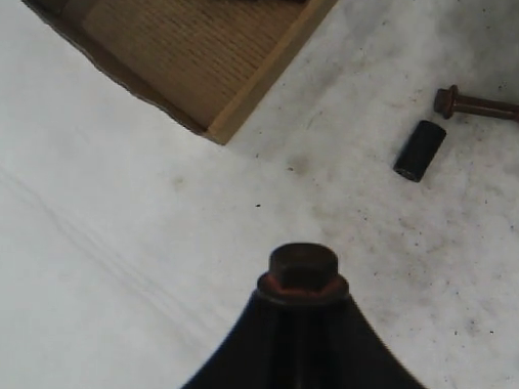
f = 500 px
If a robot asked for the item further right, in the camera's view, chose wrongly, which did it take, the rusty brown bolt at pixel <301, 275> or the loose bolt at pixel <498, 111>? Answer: The rusty brown bolt
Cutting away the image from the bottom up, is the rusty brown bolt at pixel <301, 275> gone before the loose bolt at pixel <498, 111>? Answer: Yes
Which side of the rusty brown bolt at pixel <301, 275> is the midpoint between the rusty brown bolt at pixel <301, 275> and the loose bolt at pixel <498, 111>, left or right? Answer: Right
